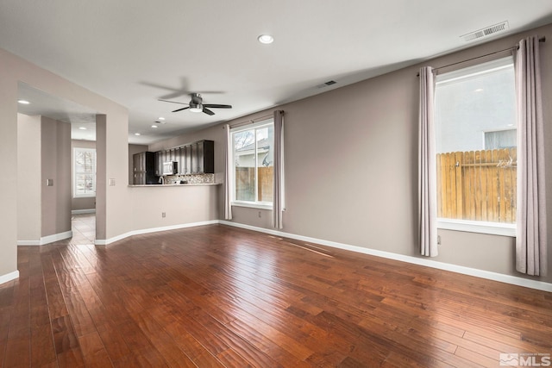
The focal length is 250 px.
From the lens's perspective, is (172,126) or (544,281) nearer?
(544,281)

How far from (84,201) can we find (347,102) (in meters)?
9.99

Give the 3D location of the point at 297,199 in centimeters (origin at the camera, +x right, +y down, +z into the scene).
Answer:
(45, 32, 515)

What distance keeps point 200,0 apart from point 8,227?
11.3 feet

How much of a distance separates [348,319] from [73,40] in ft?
13.4

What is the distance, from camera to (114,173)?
507 centimetres

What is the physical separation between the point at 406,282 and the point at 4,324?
152 inches

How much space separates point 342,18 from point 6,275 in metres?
4.75

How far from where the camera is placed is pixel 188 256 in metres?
4.02

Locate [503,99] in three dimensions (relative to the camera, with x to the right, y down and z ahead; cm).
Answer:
(272, -101, 303)

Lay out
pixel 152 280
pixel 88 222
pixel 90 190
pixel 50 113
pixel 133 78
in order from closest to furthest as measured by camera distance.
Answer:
pixel 152 280 → pixel 133 78 → pixel 50 113 → pixel 88 222 → pixel 90 190

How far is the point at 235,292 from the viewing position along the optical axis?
2.71 meters

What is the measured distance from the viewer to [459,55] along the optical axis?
3.25m

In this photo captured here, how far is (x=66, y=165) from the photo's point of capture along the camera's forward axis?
5.38 meters

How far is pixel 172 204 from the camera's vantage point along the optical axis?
6277 millimetres

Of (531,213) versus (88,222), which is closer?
(531,213)

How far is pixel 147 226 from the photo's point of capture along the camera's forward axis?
590 centimetres

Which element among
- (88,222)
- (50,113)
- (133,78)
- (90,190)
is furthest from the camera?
(90,190)

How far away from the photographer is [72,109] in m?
4.45

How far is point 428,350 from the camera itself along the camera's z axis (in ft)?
5.81

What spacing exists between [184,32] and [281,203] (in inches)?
137

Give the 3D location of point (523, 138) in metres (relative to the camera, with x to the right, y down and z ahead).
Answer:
(2.68, -0.50, 2.75)

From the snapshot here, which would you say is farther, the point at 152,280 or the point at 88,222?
the point at 88,222
